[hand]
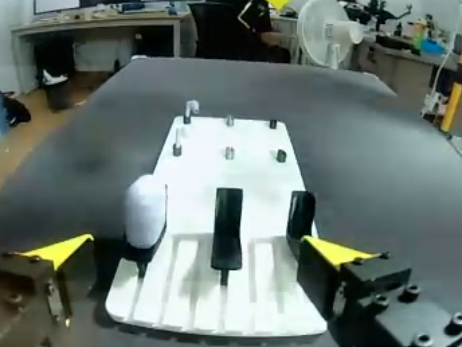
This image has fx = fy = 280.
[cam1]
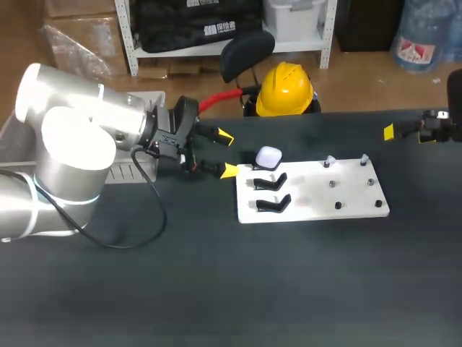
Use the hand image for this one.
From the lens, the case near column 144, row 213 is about 7.1 inches away.
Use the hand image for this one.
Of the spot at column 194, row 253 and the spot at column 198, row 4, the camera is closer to the spot at column 194, row 253.
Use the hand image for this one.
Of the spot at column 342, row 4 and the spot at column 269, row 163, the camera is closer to the spot at column 269, row 163.
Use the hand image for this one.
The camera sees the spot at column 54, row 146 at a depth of 12.8 inches.
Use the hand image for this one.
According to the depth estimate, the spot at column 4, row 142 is 61.9 inches from the camera.
